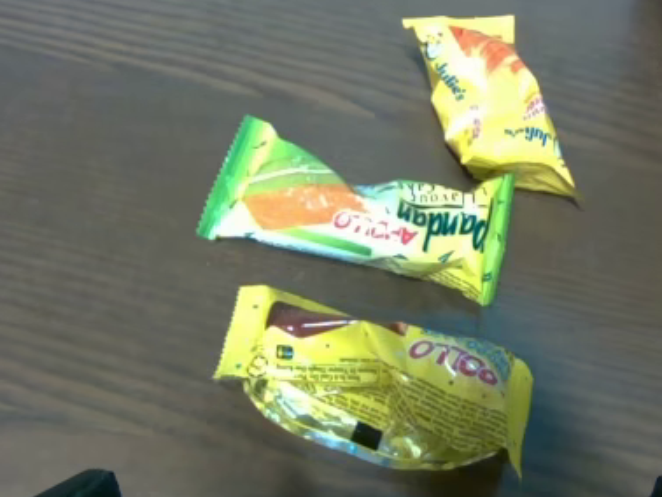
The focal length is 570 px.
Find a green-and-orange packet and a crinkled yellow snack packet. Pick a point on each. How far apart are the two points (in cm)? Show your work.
Green-and-orange packet: pixel (419, 230), depth: about 22.3 cm
Crinkled yellow snack packet: pixel (400, 392), depth: about 18.5 cm
Offset across the image: about 5.8 cm
Depth offset = 22.3 - 18.5 = 3.8 cm
Straight-line distance = sqrt(offset across the image^2 + depth offset^2) = sqrt(5.8^2 + 3.8^2) = 6.9 cm
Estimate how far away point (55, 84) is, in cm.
27.9
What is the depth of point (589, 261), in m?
0.253
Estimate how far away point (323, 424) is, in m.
0.196
